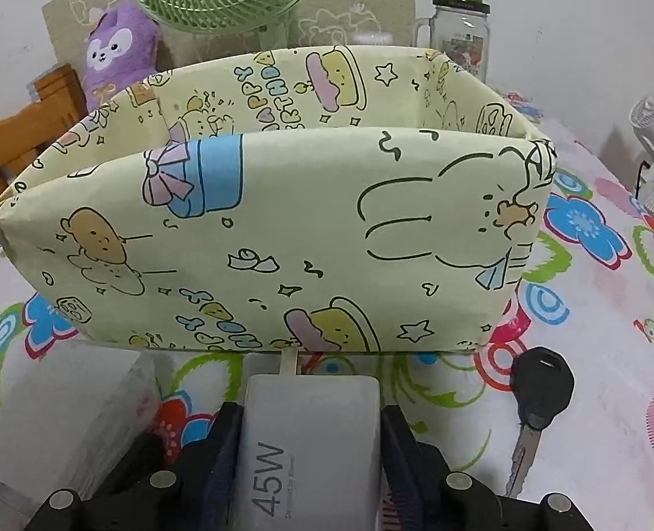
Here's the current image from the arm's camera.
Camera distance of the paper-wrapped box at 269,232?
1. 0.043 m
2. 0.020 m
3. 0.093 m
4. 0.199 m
3. 0.093 m
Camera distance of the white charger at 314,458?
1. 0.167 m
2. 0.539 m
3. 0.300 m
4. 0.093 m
4. 0.093 m
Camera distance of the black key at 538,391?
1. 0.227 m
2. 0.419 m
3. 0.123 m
3. 0.123 m
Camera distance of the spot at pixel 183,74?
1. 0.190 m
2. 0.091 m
1. 0.190 m
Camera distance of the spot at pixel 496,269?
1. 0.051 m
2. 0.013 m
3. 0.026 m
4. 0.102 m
4. 0.102 m
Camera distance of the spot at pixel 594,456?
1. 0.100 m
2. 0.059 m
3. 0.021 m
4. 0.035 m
1. 0.100 m
